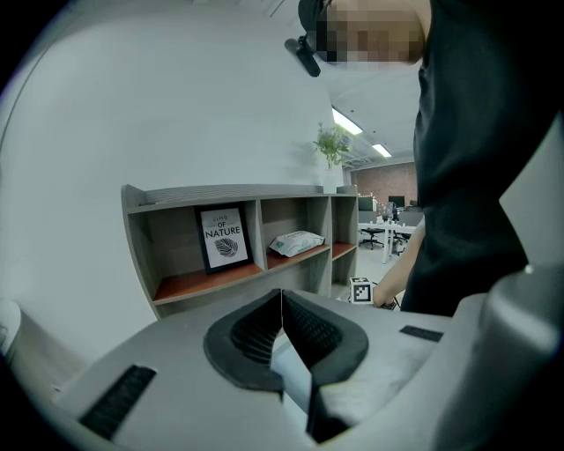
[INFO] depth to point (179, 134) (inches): 12
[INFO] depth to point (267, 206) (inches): 20
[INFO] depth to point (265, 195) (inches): 14
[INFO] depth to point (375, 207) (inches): 94
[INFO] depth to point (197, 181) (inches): 14
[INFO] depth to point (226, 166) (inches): 16
